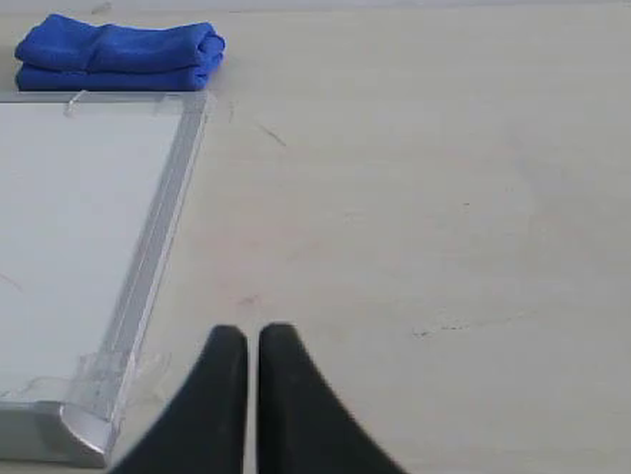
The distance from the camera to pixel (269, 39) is 610 millimetres.
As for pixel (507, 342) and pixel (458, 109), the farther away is pixel (458, 109).
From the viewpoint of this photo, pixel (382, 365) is 342 millimetres away.
